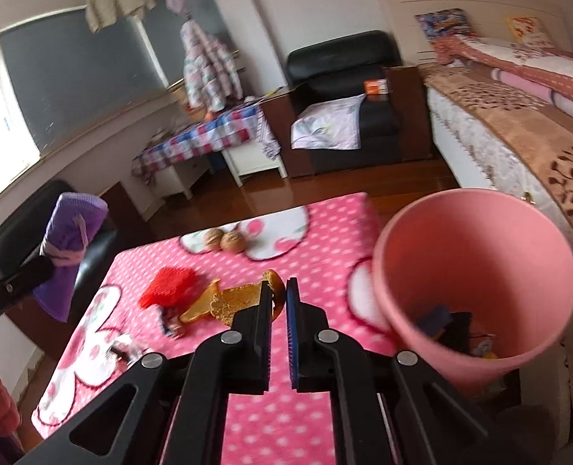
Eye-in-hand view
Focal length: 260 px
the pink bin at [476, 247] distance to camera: 10.7 inches
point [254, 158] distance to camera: 66.0 inches
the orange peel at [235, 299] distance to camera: 5.9 inches
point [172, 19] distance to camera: 64.4 inches
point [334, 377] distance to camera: 2.7 inches
